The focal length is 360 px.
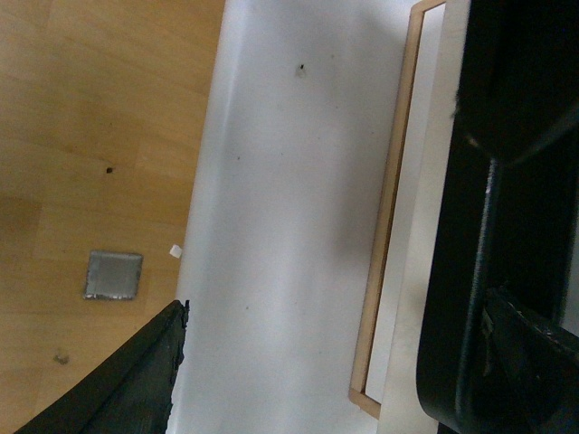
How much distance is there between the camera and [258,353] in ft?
0.817

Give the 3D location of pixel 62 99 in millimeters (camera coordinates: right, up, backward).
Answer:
(-525, 284, -825)

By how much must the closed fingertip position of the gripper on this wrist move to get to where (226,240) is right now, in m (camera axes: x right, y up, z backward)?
(-0.049, 0.010, -0.132)

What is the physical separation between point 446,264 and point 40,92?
0.975m

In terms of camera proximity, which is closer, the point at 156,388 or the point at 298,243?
the point at 156,388

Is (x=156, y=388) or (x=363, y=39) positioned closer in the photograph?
(x=156, y=388)

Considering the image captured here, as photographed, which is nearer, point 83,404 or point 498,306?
point 83,404

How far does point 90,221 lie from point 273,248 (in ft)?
2.517

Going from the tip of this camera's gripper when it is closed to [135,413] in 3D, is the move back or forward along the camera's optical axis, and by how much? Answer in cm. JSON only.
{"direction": "back", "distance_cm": 2.6}

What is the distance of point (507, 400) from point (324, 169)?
204 mm

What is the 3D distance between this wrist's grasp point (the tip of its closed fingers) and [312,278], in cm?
17.5

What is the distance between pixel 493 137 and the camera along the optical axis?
3.30 inches

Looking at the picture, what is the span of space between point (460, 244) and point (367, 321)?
0.717 ft

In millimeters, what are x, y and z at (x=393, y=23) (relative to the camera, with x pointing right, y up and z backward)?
(91, 173, -312)

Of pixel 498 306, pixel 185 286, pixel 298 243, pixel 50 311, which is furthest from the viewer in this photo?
pixel 50 311

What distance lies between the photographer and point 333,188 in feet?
0.925

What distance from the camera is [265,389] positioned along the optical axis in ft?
0.834

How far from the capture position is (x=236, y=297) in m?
0.237

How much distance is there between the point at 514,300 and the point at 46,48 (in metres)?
1.024

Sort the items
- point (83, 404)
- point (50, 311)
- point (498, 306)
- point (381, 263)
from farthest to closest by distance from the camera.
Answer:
point (50, 311) > point (381, 263) > point (498, 306) > point (83, 404)

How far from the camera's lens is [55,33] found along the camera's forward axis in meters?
0.814

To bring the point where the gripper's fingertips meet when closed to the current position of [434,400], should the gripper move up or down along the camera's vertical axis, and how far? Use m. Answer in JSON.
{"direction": "down", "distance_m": 0.025}

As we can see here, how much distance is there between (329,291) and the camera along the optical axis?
0.936ft

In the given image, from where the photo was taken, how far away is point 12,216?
778 mm

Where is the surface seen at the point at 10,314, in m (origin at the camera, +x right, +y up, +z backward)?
(-0.610, -0.203, -0.779)

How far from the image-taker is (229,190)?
23.2 cm

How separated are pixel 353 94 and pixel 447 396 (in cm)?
24.5
